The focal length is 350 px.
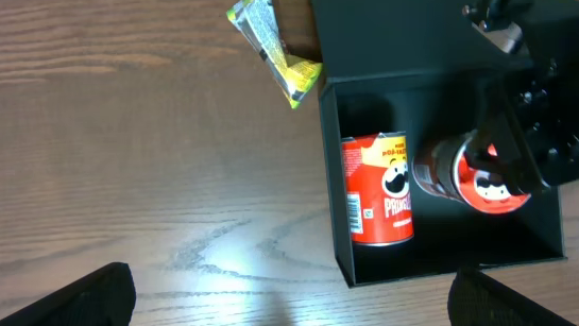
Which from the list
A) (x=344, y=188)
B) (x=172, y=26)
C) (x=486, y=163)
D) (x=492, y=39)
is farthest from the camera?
(x=172, y=26)

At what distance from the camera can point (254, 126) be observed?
1.232ft

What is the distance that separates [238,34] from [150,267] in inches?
10.73

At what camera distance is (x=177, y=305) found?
0.38m

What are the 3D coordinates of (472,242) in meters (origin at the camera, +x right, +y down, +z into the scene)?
(0.194, 0.085, 0.365)

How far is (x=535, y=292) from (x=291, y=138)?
0.33m

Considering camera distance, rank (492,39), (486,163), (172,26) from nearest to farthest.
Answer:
(492,39) < (486,163) < (172,26)

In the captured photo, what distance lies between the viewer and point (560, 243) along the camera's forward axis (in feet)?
1.01

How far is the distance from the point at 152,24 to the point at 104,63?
0.07 metres

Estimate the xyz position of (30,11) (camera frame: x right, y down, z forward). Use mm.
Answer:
(-277, -163, 364)

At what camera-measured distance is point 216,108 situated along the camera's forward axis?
37.4 cm

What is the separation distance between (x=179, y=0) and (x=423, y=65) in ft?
0.85

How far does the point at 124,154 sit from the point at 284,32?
21.8cm

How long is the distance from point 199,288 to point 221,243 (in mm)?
56

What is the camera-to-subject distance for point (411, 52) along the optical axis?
0.29 meters

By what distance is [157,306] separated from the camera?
1.259ft

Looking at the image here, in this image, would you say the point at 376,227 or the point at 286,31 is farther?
the point at 286,31

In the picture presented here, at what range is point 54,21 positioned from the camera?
366 mm

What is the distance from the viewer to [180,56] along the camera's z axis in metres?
0.37

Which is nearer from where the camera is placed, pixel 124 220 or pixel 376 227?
pixel 376 227

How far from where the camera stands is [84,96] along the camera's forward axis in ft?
1.21

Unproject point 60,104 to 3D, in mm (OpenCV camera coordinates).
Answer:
(-248, -63, 370)

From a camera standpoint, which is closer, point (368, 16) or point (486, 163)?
point (486, 163)
